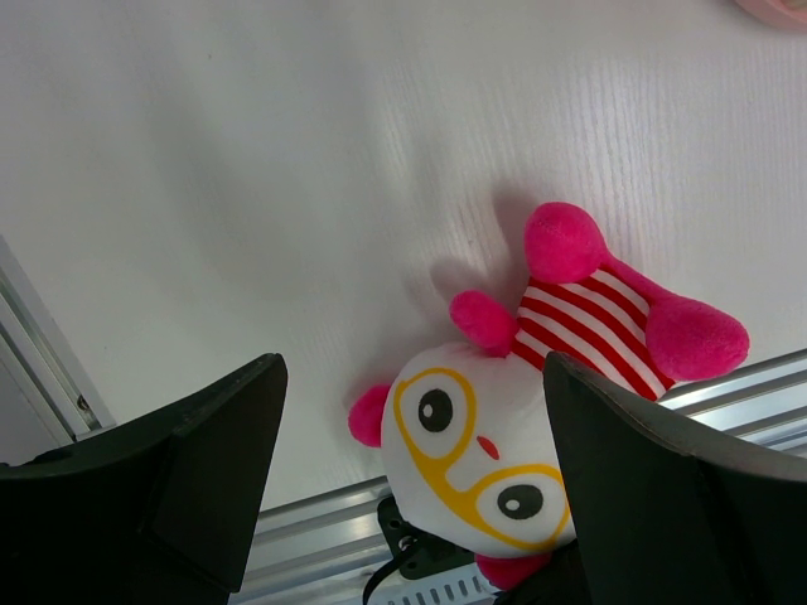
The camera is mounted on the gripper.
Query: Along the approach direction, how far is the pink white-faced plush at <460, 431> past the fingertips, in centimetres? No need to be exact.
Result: 2 cm
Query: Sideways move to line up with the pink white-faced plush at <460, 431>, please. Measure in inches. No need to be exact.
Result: 1 in to the right
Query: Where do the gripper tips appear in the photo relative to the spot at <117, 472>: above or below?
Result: above
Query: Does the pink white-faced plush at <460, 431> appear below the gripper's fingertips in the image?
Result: yes
